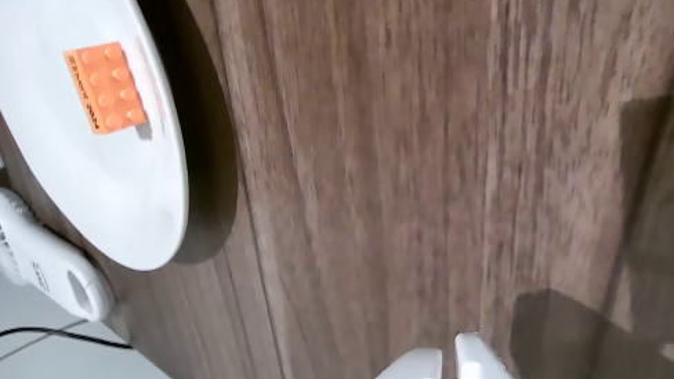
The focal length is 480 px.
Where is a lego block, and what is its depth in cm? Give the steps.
Pixel: (97, 68)
Endpoints: (91, 47), (119, 128)
Size in the image = sqrt((119 - 91)^2 + (128 - 47)^2) = 86 px
Actual size: about 3.3 cm
Distance = focal length * actual size / size in the image = 480 * 3.3 / 86 = 18.4 cm
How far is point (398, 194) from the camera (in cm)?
14.9
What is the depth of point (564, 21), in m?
0.102
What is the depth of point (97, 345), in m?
0.421
